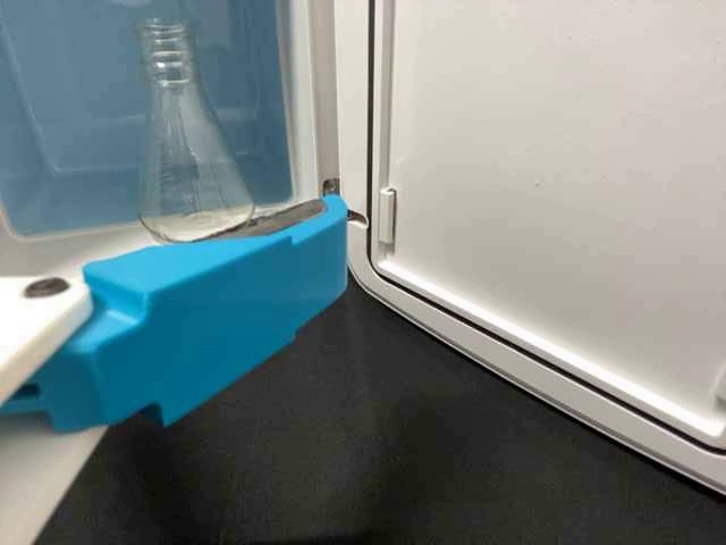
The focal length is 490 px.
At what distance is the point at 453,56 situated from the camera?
22.6cm

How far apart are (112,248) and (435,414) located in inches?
10.71

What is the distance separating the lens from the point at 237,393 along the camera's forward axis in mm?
269

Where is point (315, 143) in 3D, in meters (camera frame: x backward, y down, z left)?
(-0.307, -0.081, 0.027)

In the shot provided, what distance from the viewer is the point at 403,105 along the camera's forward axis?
0.846ft

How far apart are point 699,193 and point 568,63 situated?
2.63 inches

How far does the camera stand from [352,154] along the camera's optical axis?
0.295 meters

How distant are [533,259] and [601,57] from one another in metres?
0.088

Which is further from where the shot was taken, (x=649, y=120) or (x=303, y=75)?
(x=303, y=75)

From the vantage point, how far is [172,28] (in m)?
0.295

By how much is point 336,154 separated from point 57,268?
22.4cm

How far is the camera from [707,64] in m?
0.158

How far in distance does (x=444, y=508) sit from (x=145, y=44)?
29.5cm

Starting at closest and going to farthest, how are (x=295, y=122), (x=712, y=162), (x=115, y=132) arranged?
(x=712, y=162) → (x=295, y=122) → (x=115, y=132)

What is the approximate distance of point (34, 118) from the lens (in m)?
0.423

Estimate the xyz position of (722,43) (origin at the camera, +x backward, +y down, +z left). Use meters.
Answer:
(-0.153, -0.071, -0.112)

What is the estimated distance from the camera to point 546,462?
225mm

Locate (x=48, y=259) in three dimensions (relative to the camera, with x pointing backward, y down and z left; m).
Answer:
(-0.367, -0.010, 0.228)

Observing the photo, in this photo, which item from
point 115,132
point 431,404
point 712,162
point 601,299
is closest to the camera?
point 712,162

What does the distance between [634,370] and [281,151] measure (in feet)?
0.943

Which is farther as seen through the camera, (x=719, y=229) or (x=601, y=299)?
(x=601, y=299)

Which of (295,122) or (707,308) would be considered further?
(295,122)

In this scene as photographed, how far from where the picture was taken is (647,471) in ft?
0.720
